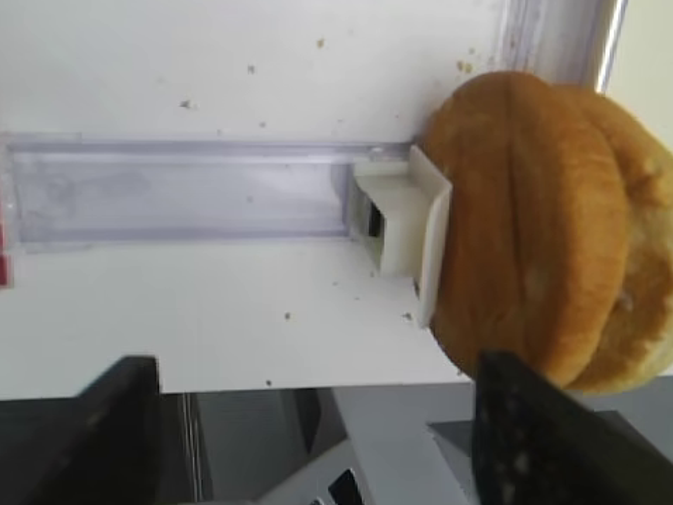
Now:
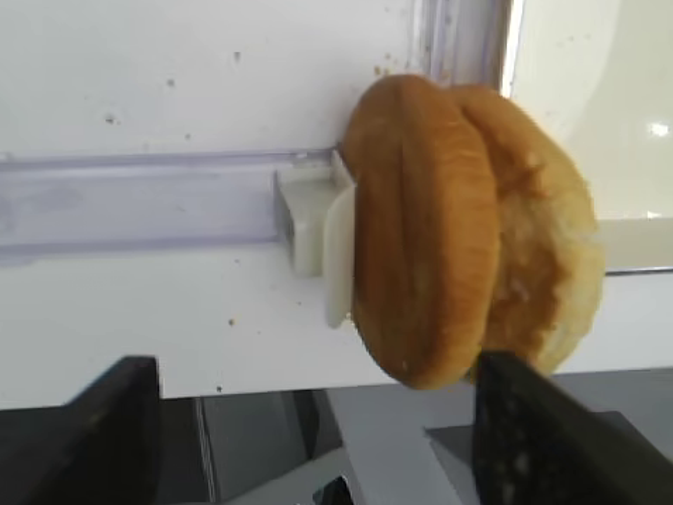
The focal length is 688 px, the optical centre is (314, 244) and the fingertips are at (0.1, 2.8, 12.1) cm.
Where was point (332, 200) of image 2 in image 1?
[433, 198]
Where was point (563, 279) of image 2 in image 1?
out of view
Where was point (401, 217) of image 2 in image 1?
[511, 219]
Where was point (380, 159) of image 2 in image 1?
[482, 158]
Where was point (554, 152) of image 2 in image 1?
[668, 159]
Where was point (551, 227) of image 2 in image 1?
[667, 236]
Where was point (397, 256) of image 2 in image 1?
[503, 260]
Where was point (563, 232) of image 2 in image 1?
out of view
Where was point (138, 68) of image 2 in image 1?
[218, 52]
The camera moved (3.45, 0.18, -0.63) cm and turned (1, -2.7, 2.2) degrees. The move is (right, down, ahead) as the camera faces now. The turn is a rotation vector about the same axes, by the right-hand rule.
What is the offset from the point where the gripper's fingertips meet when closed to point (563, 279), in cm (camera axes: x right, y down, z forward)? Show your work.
Match in image 1: out of view, so can't triangulate
Depth by eye ≈ 16.9 cm
Right of the camera = (x - centre x) × depth / focal length = (563 - 314) × 16.9 / 688 = 6.1 cm
Down from the camera = (y - centre y) × depth / focal length = (279 - 244) × 16.9 / 688 = 0.9 cm
From the fingertips = (right, down, depth) - fingertips = (6.1, 0.9, 16.9) - (0.1, 2.8, 12.1) = (6.0, -1.9, 4.8) cm
If I closed now, would that point be between the fingertips? no
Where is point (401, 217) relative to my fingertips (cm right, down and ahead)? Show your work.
Match in image 1: (511, 219)
Lens distortion: small
Corrected for the turn = (511, 219) rotated by (-1, 2.7, -2.2) degrees = (546, 222)
Shift in x = 546 - 401 = 145 px
Pixels from centre = 546 - 314 = 232 px
Depth = (focal length × move right - pixels from centre × move ahead) / shift = (688 × 3.45 - 232 × (-0.63)) / 145 = (2373.6 - (-146.16)) / 145 = 2519.76 / 145 = 17.4 cm
Right of the camera = (x - centre x) × depth / focal length = (401 - 314) × 17.4 / 688 = 2.2 cm
Down from the camera = (y - centre y) × depth / focal length = (217 - 244) × 17.4 / 688 = -0.7 cm
From the fingertips = (right, down, depth) - fingertips = (2.2, -0.7, 17.4) - (0.1, 2.8, 12.1) = (2.1, -3.5, 5.3) cm
If I closed now, would that point be between the fingertips? no
